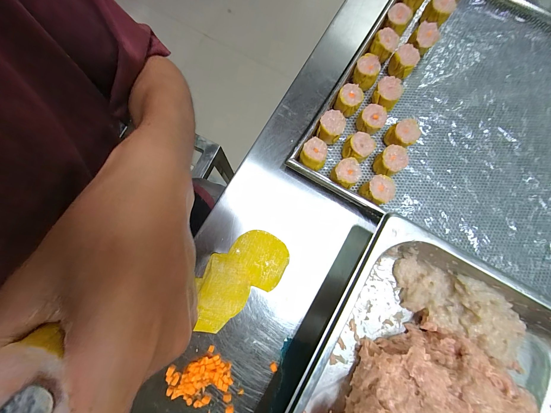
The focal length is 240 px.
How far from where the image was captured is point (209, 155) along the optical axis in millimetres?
557

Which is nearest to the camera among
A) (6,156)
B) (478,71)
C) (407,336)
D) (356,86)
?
(6,156)

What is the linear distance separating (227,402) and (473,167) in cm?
45.5

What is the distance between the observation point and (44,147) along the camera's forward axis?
0.20 m

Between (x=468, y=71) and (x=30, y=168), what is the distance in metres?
0.56

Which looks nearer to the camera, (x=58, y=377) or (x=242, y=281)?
(x=58, y=377)

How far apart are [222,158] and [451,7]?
505 millimetres

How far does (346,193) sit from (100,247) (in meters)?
0.27

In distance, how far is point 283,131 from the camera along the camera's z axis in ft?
1.16

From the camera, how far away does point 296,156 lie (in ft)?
1.07

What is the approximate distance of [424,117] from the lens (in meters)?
0.36

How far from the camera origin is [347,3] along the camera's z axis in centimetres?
40.6

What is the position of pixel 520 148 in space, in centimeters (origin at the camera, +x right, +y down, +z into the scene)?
(36.0, -8.5, 35.0)

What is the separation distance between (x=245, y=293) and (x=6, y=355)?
0.743ft

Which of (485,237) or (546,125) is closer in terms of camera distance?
(485,237)

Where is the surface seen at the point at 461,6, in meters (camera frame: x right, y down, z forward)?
(0.305, -0.327, 0.389)

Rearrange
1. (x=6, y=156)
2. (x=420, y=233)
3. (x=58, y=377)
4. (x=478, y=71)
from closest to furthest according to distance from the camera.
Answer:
(x=58, y=377), (x=6, y=156), (x=420, y=233), (x=478, y=71)

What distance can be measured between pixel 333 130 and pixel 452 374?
0.30 metres

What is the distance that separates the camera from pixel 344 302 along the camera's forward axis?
0.814ft

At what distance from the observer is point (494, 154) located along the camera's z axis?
34.9cm

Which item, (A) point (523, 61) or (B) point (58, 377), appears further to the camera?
(A) point (523, 61)

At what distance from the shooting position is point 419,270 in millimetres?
311

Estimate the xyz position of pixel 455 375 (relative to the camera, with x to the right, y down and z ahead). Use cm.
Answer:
(18.5, 17.4, 24.4)
